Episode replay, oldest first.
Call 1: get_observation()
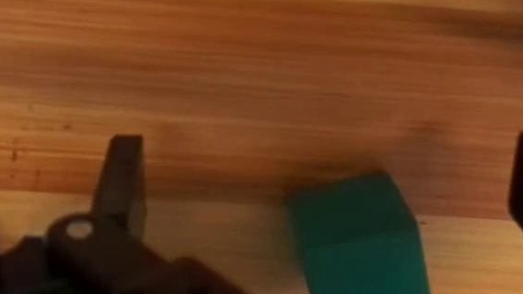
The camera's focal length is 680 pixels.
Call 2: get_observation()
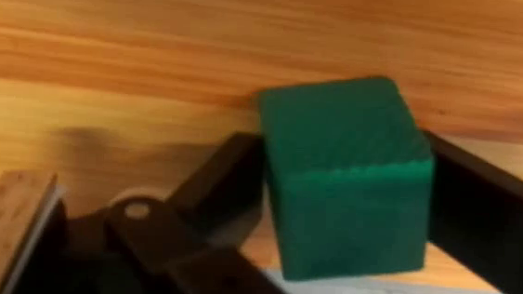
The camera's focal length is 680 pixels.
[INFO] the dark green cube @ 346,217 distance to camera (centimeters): 14.1
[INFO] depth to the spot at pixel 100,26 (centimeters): 14.0
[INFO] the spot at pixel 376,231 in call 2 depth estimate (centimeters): 14.4
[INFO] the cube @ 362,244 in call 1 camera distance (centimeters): 17.2
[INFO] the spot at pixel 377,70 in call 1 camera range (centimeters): 18.3
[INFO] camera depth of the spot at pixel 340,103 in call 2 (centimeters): 14.9
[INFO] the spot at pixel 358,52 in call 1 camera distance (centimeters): 18.0
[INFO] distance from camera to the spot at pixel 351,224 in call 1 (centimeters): 17.7
